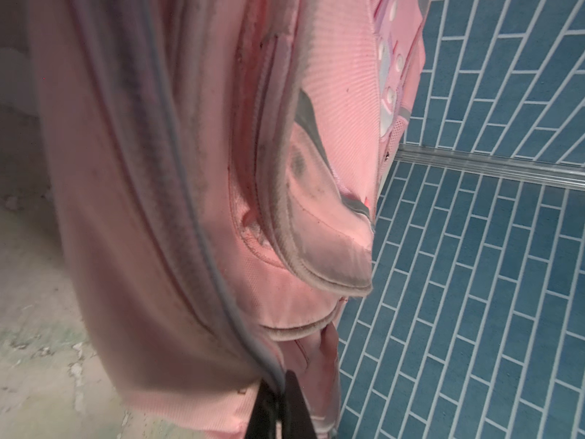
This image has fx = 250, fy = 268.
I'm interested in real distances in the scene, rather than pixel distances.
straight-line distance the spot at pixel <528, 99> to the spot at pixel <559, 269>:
34.5 centimetres
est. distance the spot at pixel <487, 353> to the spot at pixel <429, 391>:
14.7 centimetres
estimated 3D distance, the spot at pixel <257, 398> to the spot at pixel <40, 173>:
10.7 centimetres
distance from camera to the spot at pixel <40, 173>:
8.5 centimetres
